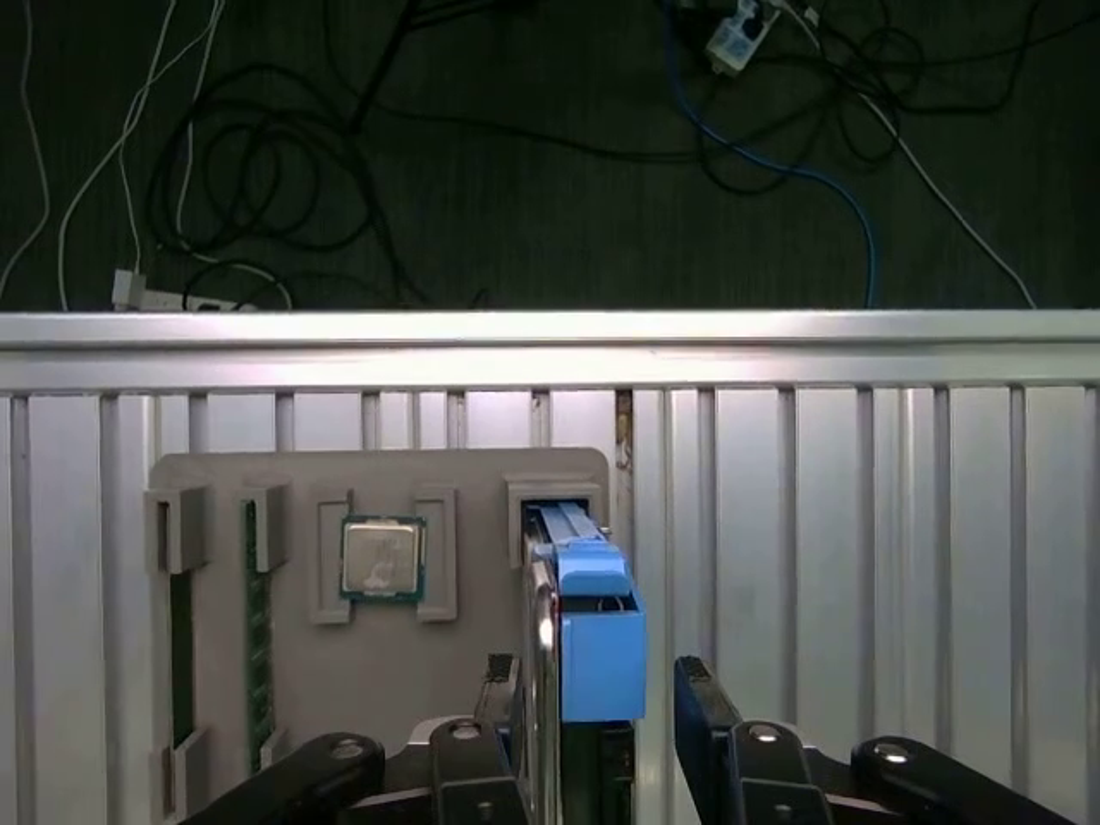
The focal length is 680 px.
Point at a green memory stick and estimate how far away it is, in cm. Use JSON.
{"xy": [181, 645], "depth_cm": 29.7}
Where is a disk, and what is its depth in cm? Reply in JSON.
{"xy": [597, 602], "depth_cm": 16.8}
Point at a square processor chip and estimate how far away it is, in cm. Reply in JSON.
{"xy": [382, 557], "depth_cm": 29.9}
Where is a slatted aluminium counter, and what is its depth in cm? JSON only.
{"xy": [825, 518], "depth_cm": 33.3}
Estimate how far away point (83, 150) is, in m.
1.136
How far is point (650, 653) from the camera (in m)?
0.328
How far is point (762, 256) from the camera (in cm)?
119.0
